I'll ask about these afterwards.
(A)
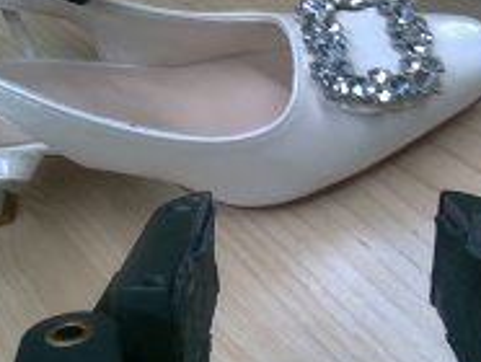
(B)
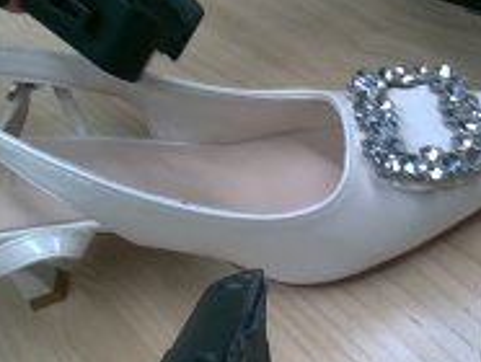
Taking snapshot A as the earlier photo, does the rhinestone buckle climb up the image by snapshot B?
no
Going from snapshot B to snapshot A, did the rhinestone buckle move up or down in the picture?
up
